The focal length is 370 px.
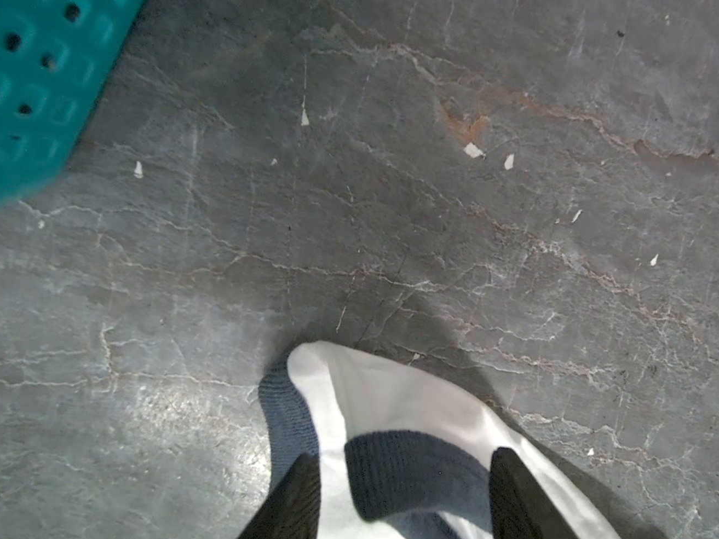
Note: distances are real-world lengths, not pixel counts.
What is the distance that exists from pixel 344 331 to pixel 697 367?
15.0 centimetres

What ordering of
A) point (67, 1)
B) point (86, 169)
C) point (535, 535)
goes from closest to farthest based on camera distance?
point (535, 535) → point (67, 1) → point (86, 169)

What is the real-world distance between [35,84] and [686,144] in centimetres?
20.5

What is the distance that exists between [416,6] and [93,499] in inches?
7.46

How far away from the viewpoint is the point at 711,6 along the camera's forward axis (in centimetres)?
12.4

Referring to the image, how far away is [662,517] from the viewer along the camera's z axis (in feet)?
0.475

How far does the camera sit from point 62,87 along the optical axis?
10.5 cm

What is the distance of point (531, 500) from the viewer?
0.240 ft

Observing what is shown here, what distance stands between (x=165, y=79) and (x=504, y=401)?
0.510ft

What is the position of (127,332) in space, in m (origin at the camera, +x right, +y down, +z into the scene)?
(-0.074, 0.020, 0.130)

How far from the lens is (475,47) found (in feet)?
0.406

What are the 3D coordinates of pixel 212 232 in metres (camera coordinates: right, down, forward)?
(-0.047, -0.011, 0.128)

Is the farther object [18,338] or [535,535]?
[18,338]

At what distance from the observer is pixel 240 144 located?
0.410 ft

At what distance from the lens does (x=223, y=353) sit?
5.18 inches

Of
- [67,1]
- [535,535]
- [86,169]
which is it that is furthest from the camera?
[86,169]

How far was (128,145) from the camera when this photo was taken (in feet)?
0.407

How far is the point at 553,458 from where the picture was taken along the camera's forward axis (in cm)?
14.0

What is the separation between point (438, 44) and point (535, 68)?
3.6 cm

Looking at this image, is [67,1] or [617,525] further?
[617,525]

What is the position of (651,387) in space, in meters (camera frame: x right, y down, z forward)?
(0.122, 0.046, 0.139)

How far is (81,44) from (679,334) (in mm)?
220
